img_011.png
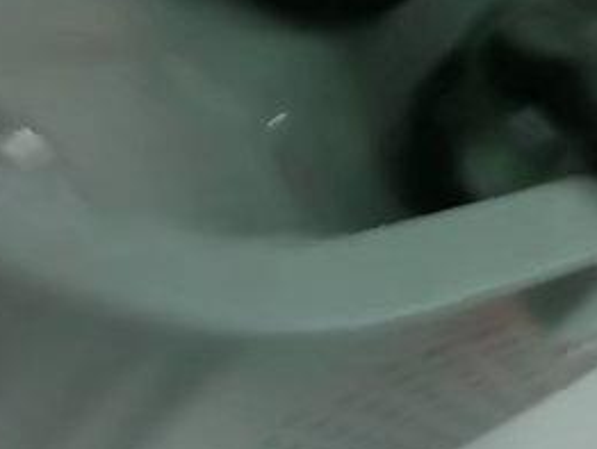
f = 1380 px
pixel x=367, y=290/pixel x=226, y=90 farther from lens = pixel x=226, y=90
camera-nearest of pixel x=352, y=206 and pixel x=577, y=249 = pixel x=577, y=249
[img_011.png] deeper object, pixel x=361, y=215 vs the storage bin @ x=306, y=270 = pixel x=361, y=215
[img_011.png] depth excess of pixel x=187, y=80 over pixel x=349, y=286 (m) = 0.274
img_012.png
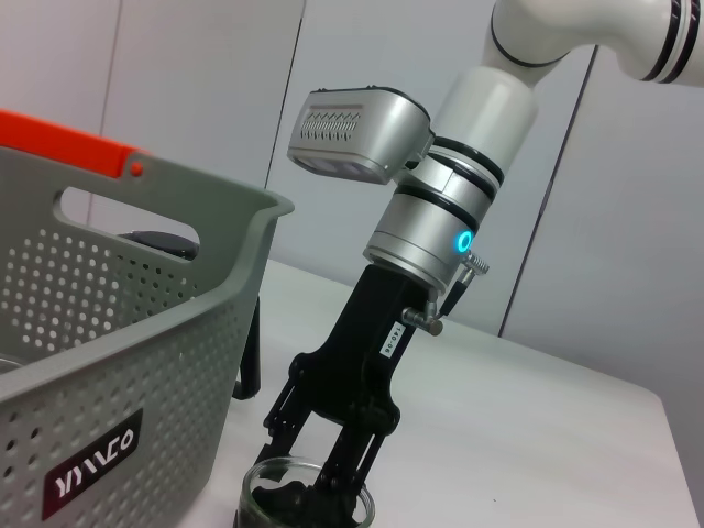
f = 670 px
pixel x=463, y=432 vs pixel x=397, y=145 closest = pixel x=397, y=145
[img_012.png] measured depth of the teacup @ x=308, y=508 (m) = 0.379
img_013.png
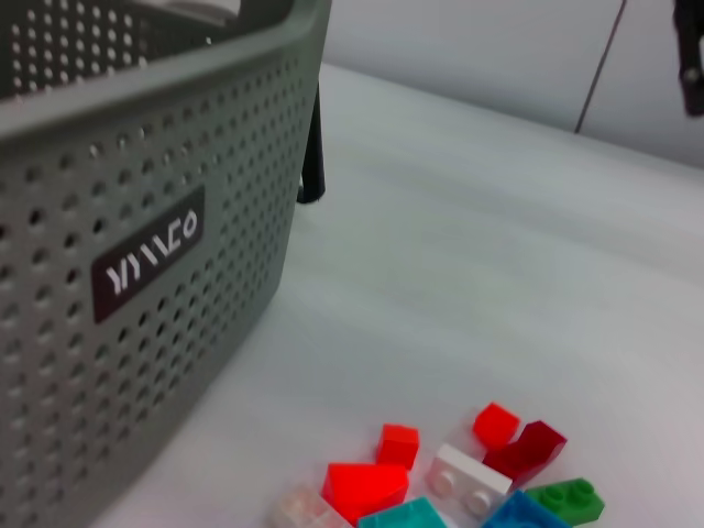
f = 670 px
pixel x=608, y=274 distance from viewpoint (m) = 0.481
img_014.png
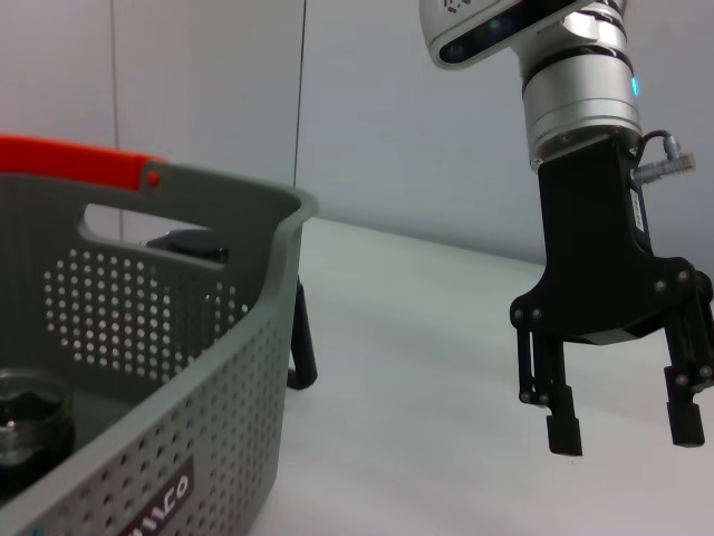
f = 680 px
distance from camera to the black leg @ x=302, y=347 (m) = 0.499
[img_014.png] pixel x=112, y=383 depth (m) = 0.490
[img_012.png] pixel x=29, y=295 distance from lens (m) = 0.483
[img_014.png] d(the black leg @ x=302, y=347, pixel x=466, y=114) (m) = 0.479
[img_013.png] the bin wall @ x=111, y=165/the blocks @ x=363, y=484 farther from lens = blocks
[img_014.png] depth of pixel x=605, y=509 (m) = 0.451
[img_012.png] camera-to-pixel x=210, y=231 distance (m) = 0.439
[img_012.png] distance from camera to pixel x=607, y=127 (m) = 0.851
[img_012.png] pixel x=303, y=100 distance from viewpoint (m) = 0.952
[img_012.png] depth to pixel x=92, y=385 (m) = 0.248
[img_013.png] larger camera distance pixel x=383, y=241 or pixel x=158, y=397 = pixel x=383, y=241
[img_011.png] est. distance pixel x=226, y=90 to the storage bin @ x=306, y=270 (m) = 0.285
